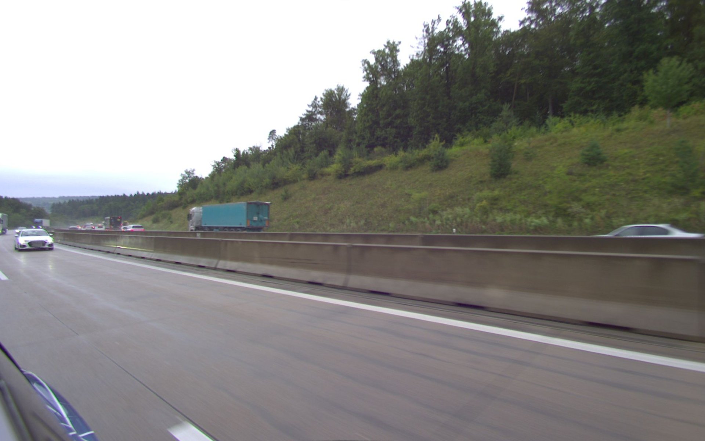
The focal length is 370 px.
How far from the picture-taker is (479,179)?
35.5 meters

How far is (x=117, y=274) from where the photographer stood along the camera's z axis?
11719 mm

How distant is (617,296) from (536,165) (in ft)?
107

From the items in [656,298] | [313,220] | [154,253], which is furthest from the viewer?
[313,220]

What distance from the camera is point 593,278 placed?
17.5 feet

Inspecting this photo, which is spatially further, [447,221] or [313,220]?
[313,220]

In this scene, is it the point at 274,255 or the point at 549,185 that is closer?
the point at 274,255

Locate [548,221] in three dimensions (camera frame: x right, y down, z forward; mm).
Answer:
(14353, 123, 26174)

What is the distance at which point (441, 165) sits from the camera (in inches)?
1627

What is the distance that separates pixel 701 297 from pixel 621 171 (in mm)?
28858

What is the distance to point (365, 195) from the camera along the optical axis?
45.1 m

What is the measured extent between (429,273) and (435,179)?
34591mm

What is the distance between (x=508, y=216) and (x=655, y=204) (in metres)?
8.93

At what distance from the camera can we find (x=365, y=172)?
51085 mm

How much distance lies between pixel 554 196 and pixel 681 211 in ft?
25.3

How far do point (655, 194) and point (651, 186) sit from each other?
1.03 meters

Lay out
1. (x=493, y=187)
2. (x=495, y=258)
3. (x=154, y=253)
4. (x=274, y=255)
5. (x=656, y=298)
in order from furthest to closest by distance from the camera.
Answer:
(x=493, y=187), (x=154, y=253), (x=274, y=255), (x=495, y=258), (x=656, y=298)

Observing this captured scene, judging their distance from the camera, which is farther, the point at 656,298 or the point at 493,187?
the point at 493,187

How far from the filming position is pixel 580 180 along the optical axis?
2912cm

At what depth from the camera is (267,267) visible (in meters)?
10.6

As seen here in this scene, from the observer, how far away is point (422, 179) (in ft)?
138

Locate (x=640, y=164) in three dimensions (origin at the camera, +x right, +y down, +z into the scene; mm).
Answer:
(22285, -4077, 27828)

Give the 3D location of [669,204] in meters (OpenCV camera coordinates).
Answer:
(20.31, -0.92, 23.10)
